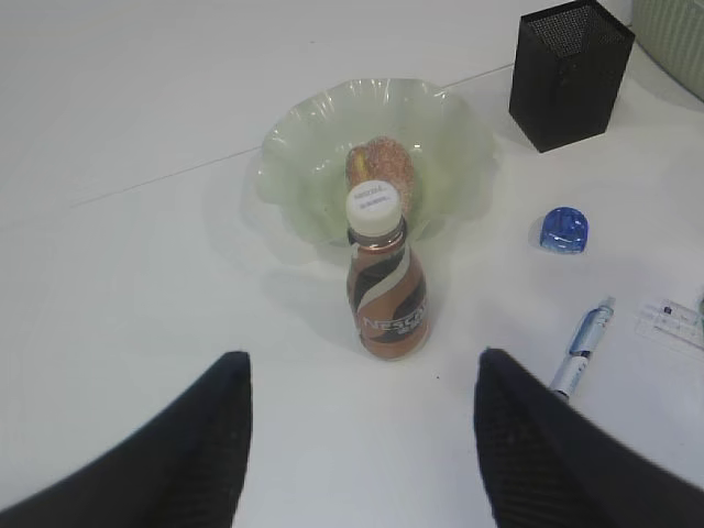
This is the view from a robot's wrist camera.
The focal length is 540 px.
- Which side of the frame, right or left, holds the pen holder at pixel <568, 99>?
= right
- If I pad the canvas so the pen holder at pixel <568, 99> ends up centred, which side needs no padding, right or left?
= left
